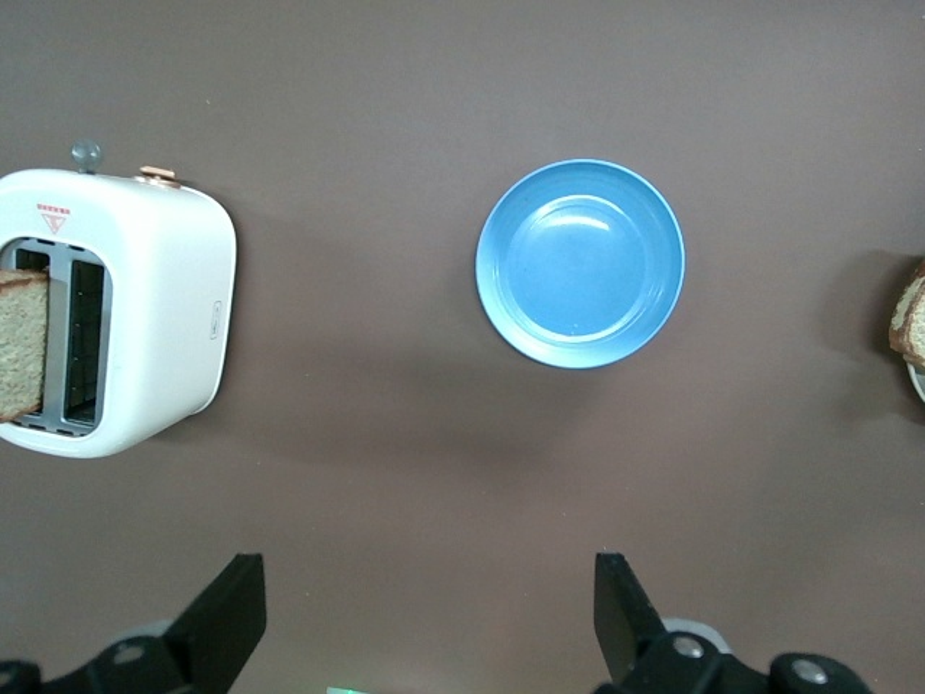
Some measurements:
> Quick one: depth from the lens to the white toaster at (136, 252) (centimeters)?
41 centimeters.
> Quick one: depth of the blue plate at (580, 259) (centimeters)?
55 centimeters.
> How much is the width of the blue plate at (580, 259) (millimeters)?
197 millimeters.
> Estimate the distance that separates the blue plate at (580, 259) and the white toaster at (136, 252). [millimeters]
385 millimeters.
